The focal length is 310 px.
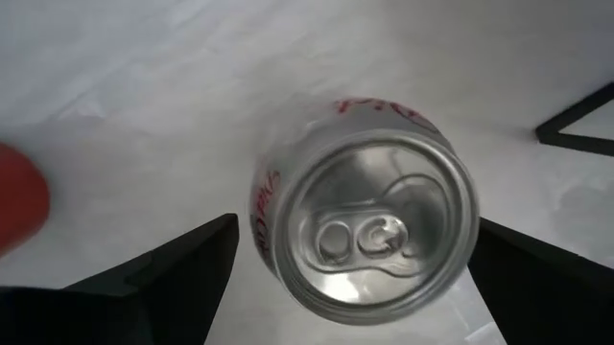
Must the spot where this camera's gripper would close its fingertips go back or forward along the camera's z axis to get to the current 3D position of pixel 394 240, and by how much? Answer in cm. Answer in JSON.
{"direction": "back", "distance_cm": 2.7}

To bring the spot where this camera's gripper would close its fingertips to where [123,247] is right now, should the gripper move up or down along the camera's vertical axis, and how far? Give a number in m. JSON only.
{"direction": "down", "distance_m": 0.026}

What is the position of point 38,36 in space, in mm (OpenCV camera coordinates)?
(-137, -70, 156)

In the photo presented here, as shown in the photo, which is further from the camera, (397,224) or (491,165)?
(491,165)

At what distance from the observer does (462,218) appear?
8.3cm

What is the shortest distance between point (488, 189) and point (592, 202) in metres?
0.094

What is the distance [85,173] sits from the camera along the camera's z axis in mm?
178

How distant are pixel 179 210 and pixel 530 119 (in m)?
0.240

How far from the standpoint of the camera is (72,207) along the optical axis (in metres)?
0.182

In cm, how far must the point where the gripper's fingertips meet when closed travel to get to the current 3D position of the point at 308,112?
9.7

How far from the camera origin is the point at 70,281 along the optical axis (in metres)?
0.195

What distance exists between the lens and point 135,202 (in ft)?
0.614

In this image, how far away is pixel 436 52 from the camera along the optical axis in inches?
7.42

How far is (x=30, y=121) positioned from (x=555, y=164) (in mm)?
337

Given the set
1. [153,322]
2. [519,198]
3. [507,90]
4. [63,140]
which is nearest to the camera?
[153,322]

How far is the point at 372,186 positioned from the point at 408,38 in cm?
14.1

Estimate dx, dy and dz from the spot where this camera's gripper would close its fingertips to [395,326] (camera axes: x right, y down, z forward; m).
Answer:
(0.058, 0.101, 0.136)

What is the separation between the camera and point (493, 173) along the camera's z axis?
0.219 metres

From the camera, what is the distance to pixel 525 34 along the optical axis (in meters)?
0.193

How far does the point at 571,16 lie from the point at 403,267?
0.714 feet

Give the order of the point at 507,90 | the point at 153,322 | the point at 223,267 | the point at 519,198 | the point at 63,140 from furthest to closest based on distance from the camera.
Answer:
the point at 519,198 > the point at 507,90 > the point at 63,140 > the point at 223,267 > the point at 153,322

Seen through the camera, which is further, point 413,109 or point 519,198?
point 519,198

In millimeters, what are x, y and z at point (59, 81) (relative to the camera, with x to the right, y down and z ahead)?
(-132, -50, 163)

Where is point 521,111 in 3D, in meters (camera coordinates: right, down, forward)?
(0.143, -0.043, 0.208)

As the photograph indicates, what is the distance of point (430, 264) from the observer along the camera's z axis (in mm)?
84

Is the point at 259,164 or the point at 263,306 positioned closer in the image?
the point at 259,164

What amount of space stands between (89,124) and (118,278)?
0.143 metres
